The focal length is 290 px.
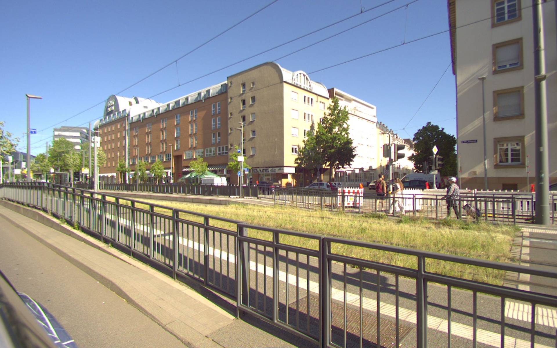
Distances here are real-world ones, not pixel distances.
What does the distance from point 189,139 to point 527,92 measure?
5467 cm

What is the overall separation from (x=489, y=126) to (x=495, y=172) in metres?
3.06

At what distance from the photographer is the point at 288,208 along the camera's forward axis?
45.1ft

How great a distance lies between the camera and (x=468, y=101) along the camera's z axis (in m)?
20.8

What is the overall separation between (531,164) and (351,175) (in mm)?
44820

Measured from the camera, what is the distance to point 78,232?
22.2 feet

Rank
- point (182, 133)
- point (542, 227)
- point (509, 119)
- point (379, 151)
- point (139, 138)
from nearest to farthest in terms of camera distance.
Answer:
point (542, 227), point (509, 119), point (182, 133), point (379, 151), point (139, 138)

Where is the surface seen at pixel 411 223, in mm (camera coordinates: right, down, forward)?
(4767, 1693, 10027)

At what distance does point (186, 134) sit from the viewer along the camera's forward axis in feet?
203

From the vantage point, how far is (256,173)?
1842 inches

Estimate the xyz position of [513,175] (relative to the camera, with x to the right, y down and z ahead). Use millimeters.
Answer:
(15728, 173, 19050)

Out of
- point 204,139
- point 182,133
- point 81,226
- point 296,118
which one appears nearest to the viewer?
point 81,226

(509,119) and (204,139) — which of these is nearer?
(509,119)

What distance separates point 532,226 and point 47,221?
47.7 ft

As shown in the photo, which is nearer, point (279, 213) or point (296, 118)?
point (279, 213)

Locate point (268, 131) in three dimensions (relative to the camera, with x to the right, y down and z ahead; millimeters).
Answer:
(-901, -6296, 44906)

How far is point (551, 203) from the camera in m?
9.44

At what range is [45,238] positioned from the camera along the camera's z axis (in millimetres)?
6852

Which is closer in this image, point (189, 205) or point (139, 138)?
point (189, 205)

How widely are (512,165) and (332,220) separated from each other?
52.1 feet

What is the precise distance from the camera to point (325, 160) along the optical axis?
44.0 metres

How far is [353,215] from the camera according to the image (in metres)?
12.0

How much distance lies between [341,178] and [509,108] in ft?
130
